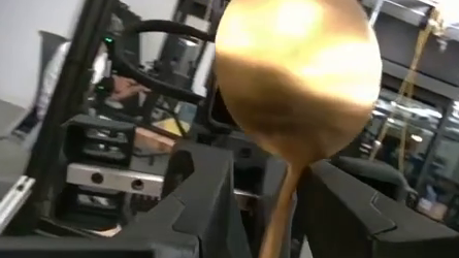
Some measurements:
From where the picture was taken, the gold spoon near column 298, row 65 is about 8.4 centimeters away.
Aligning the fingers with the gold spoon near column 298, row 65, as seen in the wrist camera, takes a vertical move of 3.7 centimeters up.
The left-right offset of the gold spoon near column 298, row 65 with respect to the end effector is 0.5 centimeters to the right.
